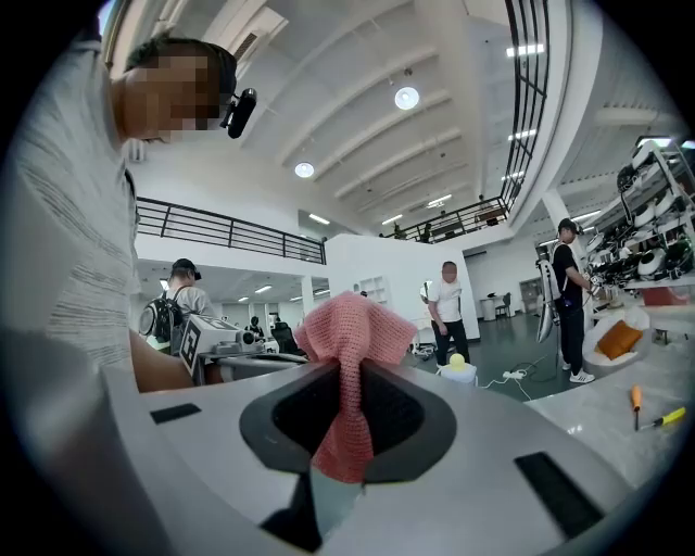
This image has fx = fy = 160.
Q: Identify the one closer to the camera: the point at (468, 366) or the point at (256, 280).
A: The point at (468, 366).
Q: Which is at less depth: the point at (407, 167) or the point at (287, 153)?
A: The point at (287, 153).
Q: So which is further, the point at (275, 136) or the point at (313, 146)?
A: The point at (313, 146).
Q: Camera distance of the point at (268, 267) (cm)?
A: Approx. 383 cm.
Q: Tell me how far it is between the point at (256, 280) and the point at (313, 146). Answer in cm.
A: Approx. 464 cm.
